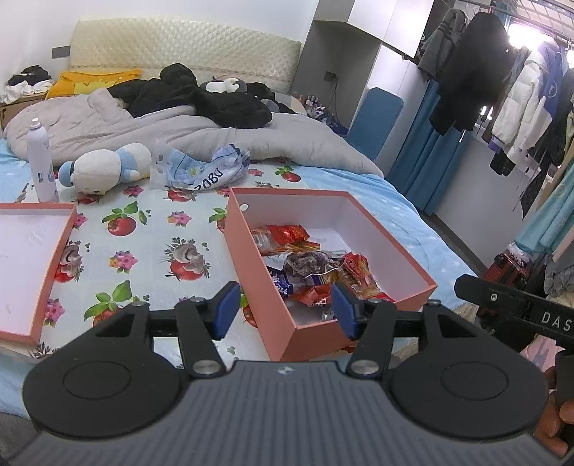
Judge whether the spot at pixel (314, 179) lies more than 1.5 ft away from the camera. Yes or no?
yes
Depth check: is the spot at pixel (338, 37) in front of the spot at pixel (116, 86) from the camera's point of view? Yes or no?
no
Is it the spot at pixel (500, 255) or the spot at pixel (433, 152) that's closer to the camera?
spot at pixel (500, 255)
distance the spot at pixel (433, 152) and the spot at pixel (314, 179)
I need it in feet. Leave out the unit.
5.7
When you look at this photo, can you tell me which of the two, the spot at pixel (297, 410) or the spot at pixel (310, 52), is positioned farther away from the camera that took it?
spot at pixel (310, 52)
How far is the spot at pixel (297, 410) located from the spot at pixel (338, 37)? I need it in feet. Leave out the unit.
8.1
